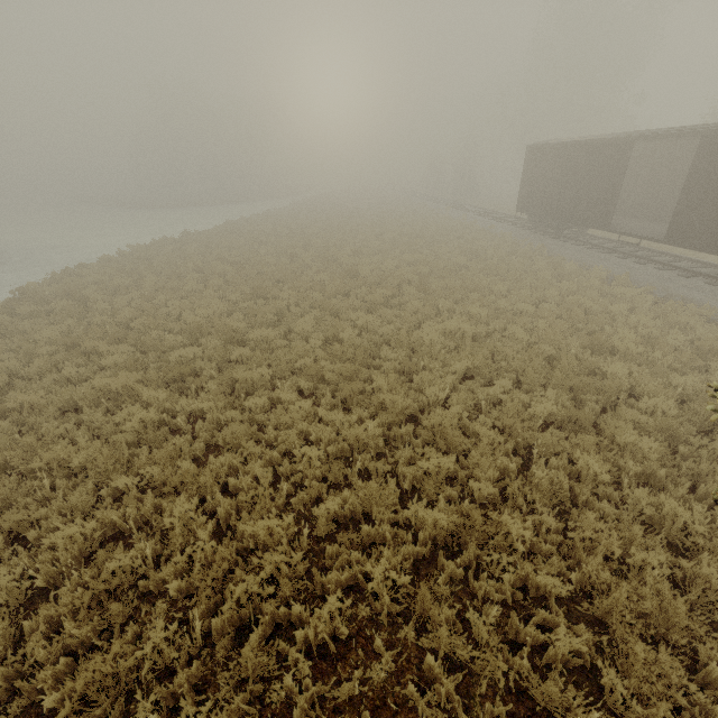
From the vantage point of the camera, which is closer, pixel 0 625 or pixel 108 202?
pixel 0 625

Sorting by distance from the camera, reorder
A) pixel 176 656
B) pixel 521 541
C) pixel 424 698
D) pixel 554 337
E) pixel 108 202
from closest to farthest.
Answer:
pixel 424 698 → pixel 176 656 → pixel 521 541 → pixel 554 337 → pixel 108 202

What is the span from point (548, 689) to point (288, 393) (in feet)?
20.6

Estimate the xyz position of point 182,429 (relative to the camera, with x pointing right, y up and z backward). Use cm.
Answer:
(-369, -146, -749)

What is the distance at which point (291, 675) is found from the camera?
144 inches

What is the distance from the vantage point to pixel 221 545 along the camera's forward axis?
5.23 meters

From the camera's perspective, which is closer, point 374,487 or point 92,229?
point 374,487

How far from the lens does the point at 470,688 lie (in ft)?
12.3

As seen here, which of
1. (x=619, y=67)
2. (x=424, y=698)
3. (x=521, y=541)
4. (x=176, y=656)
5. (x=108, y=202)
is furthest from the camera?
(x=108, y=202)

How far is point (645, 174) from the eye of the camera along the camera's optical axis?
17.7 metres

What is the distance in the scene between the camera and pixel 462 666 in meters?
3.91

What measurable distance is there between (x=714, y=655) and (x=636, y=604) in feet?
2.48

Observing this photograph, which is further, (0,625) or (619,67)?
(619,67)

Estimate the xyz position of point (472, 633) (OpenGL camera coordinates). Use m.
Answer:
(1.33, -3.20, -4.18)

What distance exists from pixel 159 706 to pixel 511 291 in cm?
1437

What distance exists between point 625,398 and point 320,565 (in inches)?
291

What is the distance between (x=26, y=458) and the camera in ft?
20.9

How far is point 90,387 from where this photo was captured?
8.28 m

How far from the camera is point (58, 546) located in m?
4.89

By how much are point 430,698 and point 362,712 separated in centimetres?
70

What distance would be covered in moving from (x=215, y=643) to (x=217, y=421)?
4.08m

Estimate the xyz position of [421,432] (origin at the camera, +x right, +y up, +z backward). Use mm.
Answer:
(1212, -1430, -6988)

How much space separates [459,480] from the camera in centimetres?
605
